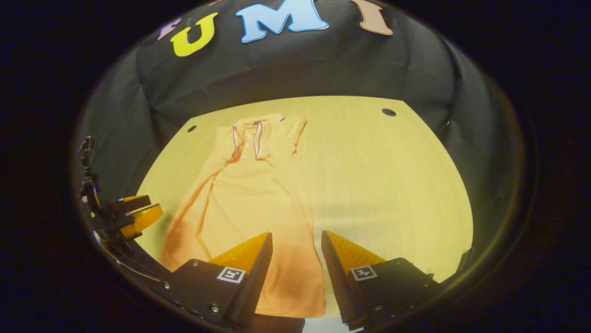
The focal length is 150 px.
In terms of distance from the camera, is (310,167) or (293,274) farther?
(310,167)

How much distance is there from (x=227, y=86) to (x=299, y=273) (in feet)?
2.811

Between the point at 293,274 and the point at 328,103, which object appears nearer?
the point at 293,274

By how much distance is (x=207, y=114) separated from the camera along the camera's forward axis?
0.704 metres

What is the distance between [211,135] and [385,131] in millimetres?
607

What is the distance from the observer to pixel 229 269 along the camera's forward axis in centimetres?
6.3

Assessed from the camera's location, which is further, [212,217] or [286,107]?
[286,107]

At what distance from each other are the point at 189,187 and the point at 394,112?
28.91 inches

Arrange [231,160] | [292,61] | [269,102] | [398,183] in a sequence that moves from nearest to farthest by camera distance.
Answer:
1. [398,183]
2. [231,160]
3. [292,61]
4. [269,102]

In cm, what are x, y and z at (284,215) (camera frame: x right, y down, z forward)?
(-2.1, 9.0, 24.7)

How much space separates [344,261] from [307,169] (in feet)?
0.803

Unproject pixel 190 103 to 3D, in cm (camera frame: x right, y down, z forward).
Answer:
(-65.8, -46.9, 66.5)

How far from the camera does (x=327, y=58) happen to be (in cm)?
44.0

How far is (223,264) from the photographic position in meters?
0.073

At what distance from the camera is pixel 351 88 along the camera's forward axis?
53.5 cm

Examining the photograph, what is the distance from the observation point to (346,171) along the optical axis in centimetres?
29.6

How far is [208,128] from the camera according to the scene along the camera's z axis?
1.828 ft

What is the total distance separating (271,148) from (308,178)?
0.442ft

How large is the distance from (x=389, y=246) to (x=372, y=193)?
118 millimetres

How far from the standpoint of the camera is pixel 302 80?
1.790 ft

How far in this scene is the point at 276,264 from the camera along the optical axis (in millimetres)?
190

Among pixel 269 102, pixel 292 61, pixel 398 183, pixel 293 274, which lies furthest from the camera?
pixel 269 102

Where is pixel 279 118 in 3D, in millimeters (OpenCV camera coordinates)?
(-58, -200, 476)
